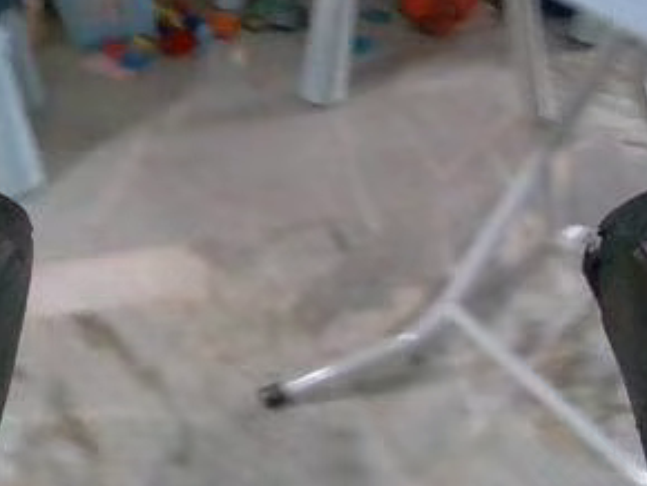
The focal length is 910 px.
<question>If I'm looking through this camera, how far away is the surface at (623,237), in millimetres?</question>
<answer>101 mm.</answer>
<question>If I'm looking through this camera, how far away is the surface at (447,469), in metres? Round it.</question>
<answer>1.10 m.</answer>
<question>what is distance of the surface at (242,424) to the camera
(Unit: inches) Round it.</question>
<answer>44 in.</answer>
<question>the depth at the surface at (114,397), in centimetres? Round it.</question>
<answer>112 cm.</answer>
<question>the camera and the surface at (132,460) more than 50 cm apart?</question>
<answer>Yes.</answer>
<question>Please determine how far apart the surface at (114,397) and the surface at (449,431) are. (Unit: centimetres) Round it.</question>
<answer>41 cm.</answer>
